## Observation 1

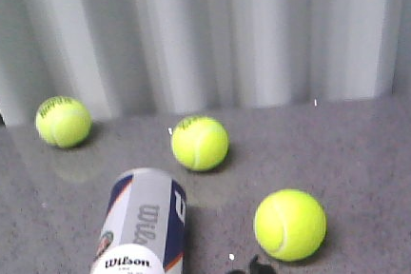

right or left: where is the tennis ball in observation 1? Right.
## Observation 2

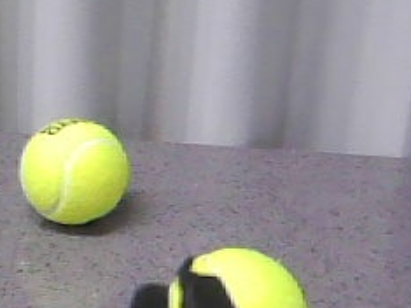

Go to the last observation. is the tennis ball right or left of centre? Left.
